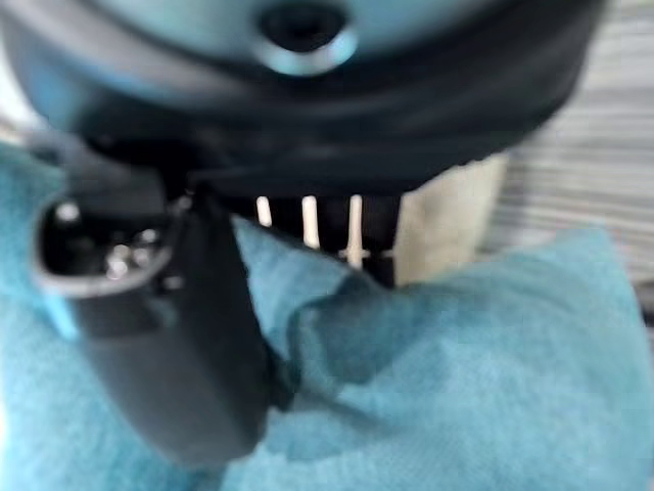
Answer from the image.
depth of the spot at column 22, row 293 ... 8 centimeters
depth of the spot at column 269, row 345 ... 11 centimeters
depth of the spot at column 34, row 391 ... 6 centimeters
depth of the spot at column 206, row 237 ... 6 centimeters
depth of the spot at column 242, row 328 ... 8 centimeters
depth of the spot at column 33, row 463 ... 8 centimeters
